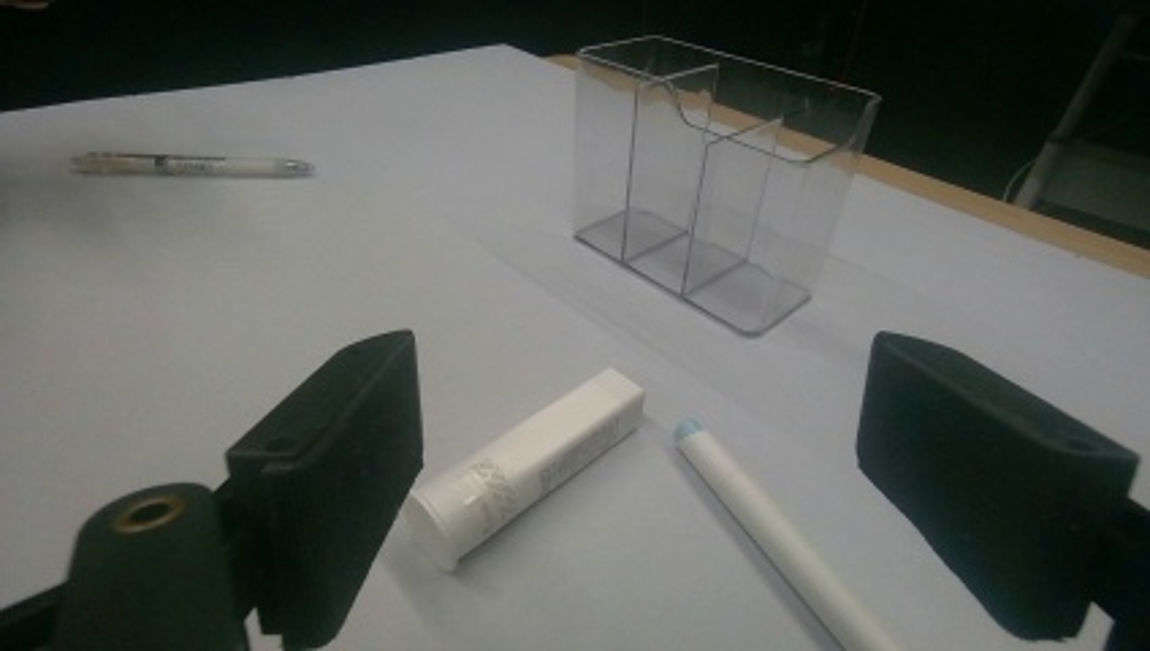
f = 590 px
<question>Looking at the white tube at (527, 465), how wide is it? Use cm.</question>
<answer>2.4 cm</answer>
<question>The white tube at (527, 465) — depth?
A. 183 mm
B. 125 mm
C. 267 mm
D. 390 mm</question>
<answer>A. 183 mm</answer>
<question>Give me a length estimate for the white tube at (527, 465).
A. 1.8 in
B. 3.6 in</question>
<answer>B. 3.6 in</answer>
